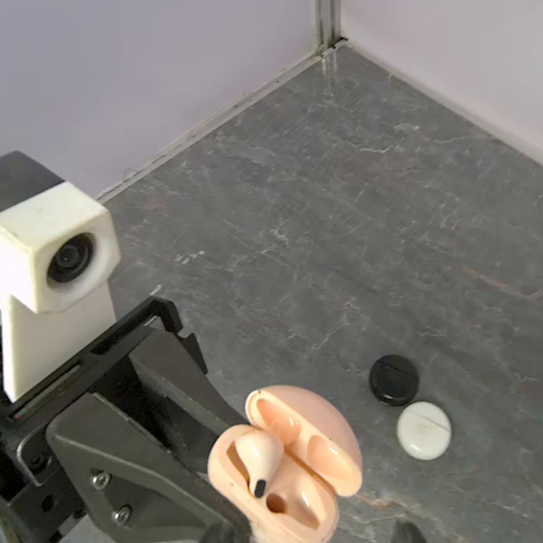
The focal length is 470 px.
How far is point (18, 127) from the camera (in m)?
0.557
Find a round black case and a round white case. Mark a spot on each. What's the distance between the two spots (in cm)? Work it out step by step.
Round black case: at (395, 379), depth: about 46.9 cm
Round white case: at (423, 432), depth: about 44.0 cm
Gap across the image: about 4.5 cm
Depth gap = 46.9 - 44.0 = 2.9 cm
Total distance = sqrt(gap across the image^2 + depth gap^2) = sqrt(4.5^2 + 2.9^2) = 5.4 cm
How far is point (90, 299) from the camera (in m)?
0.197
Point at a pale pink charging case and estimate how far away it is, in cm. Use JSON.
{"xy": [290, 481], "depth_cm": 16.0}
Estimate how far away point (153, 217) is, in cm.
62.5
